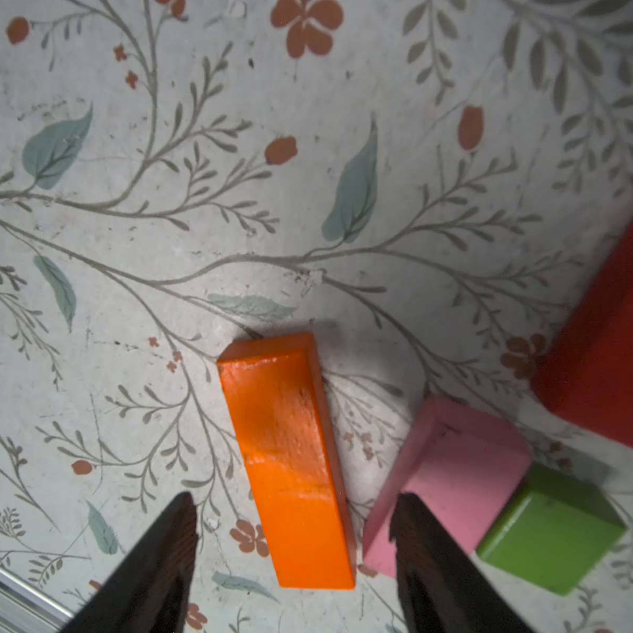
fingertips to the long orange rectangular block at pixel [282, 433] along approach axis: 0.020 m
